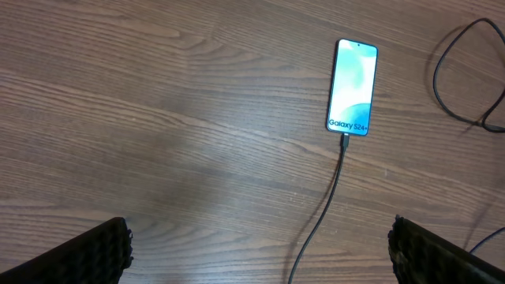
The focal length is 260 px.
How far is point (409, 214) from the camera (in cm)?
45.7
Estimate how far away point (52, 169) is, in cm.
35.2
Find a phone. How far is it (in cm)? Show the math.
Position in the image: (349, 107)
Edge pixels: (346, 132), (357, 42)
Size in pixels = sqrt((357 - 346)**2 + (132 - 42)**2) = 91 px
Real size ~ 15.6 cm
Distance = focal length * real size / size in pixels = 260 * 15.6 / 91 = 44.6 cm
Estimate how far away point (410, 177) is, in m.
0.459
